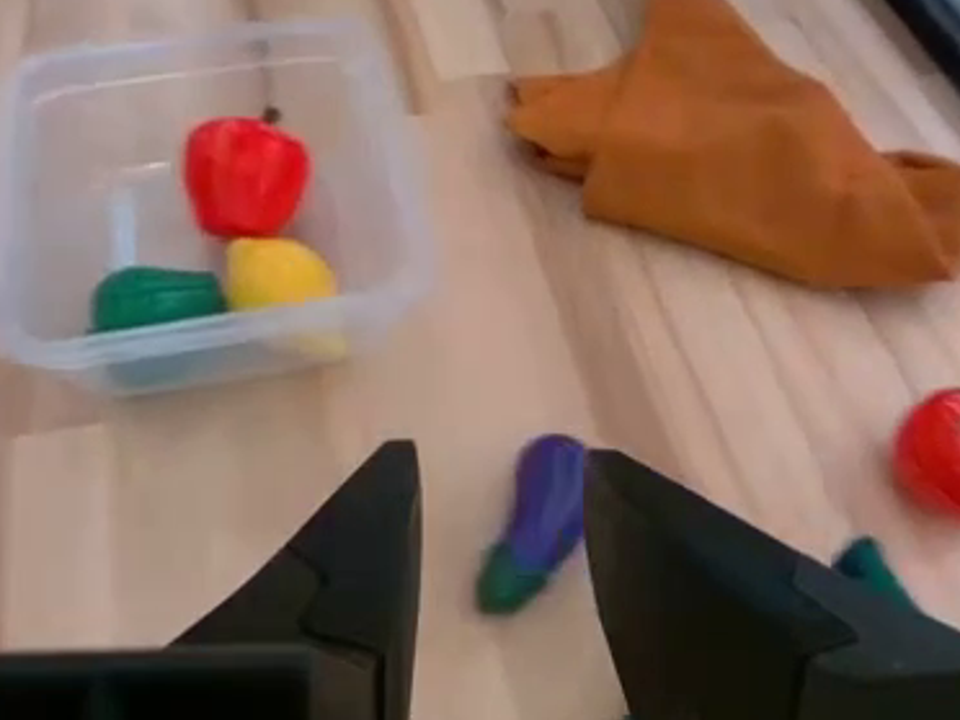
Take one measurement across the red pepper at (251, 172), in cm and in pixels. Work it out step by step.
Physical span ≈ 5.4 cm
Opposite edges: (187, 172), (308, 172)
Span in the image = 308 - 187 = 121 px
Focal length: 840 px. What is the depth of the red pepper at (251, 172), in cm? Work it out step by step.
Depth = focal length · physical span / span in the image = 840 · 5.4 / 121 = 37.5 cm
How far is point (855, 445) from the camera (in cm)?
36.2
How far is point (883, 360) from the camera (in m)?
0.386
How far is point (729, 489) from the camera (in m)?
0.348
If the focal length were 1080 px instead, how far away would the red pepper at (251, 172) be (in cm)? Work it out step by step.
Depth = focal length · physical span / span in the image = 1080 · 5.4 / 121 = 48.2 cm
